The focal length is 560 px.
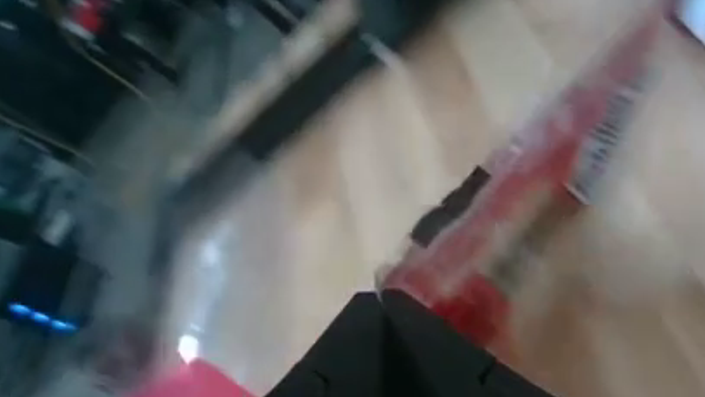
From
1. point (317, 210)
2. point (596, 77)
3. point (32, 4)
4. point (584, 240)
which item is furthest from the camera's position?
point (32, 4)

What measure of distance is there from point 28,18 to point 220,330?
407.3 cm

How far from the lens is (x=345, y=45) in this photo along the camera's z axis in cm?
52.3

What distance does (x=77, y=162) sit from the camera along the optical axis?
156.18 inches

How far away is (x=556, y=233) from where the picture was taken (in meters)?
0.267

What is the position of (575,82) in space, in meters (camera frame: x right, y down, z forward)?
(0.121, -0.063, 0.309)

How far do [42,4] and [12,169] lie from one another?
3.695 ft

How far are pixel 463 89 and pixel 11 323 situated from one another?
3.469m

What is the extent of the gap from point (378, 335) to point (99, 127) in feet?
14.549

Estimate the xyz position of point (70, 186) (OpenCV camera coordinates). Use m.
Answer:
(-1.989, -0.085, 3.870)

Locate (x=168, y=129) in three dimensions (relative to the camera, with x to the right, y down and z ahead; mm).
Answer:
(-1312, -493, 3973)

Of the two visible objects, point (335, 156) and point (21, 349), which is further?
point (21, 349)

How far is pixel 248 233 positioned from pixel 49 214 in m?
3.753

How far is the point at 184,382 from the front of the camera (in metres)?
0.310

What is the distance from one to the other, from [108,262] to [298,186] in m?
3.413

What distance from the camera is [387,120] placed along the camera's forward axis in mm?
433

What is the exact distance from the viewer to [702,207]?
0.734 feet

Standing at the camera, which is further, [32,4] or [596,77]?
[32,4]

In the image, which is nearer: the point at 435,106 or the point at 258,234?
the point at 435,106

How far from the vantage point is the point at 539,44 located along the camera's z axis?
0.350 m

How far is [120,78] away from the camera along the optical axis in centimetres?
400.4

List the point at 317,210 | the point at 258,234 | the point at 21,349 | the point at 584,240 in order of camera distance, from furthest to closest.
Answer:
the point at 21,349
the point at 258,234
the point at 317,210
the point at 584,240

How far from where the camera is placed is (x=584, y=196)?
0.872 feet
